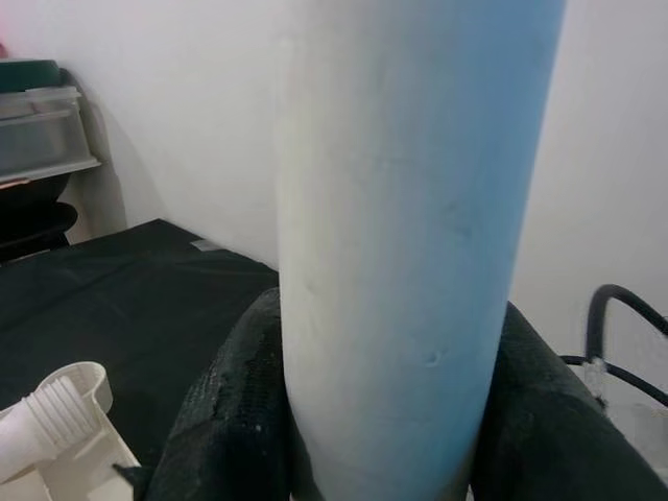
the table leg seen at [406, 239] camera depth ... 53 mm
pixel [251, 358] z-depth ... 66 mm
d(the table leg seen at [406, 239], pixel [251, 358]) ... 31 mm
